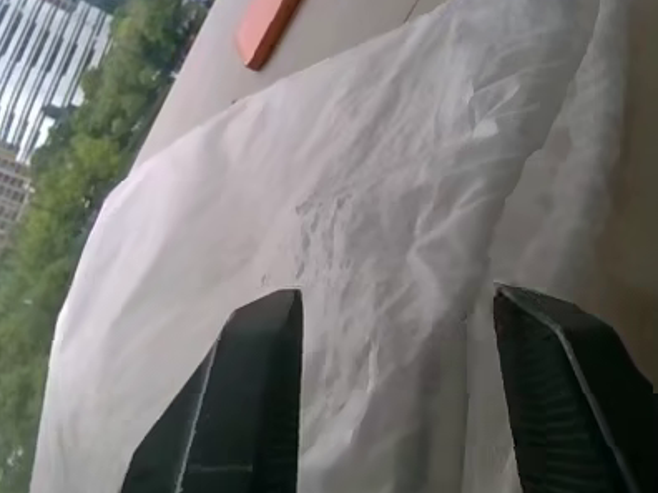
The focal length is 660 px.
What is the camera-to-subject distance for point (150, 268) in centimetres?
27.8

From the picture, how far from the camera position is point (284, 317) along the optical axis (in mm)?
86

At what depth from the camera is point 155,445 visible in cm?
6.8

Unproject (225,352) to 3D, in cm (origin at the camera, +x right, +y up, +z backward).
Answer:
(-1.2, -1.3, -7.7)

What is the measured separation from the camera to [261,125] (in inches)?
11.31

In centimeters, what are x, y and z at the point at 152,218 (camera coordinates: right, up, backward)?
(-8.2, 1.3, -30.3)

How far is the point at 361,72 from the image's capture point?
9.70 inches

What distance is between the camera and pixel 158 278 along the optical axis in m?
0.272

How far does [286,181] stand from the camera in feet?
0.804

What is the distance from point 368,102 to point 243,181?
0.072 meters

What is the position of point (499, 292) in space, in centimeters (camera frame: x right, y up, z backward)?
(2.5, -0.7, -9.7)

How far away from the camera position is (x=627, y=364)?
73 mm

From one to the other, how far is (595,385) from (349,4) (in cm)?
28.4

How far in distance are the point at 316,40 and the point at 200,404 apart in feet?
0.980

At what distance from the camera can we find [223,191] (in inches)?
10.90
